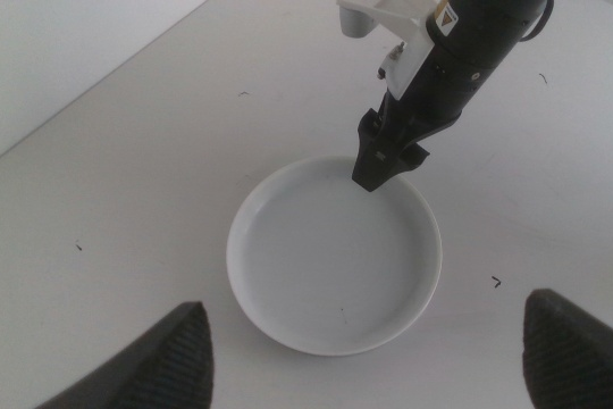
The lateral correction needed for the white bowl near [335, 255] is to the left.
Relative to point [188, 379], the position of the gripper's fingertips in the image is higher.
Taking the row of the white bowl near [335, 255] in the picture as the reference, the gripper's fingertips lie below it.
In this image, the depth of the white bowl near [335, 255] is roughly 0.481 m.
